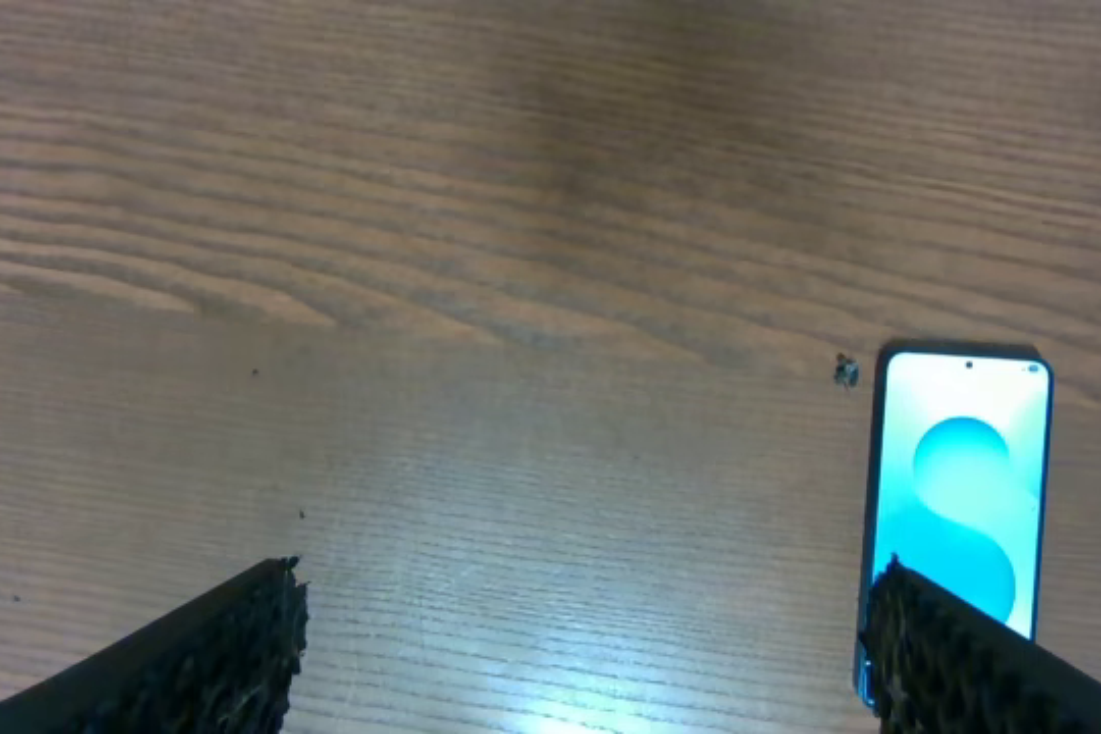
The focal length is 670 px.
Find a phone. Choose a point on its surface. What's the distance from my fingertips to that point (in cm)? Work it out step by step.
Where the fingertips would meet: pixel (583, 602), depth ≈ 9.5 cm
Phone: pixel (963, 390), depth ≈ 28.3 cm
Ahead = object depth - fingertip depth = 28.3 - 9.5 = 18.8 cm
Right of the fingertips ≈ 16.2 cm
Down from the fingertips ≈ -2.4 cm
Distance = √(ahead² + right² + down²) = √(18.8² + 16.2² + (-2.4)²) = 24.9 cm
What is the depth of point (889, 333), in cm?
29.2
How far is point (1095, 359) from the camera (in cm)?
29.4
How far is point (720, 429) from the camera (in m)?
0.29
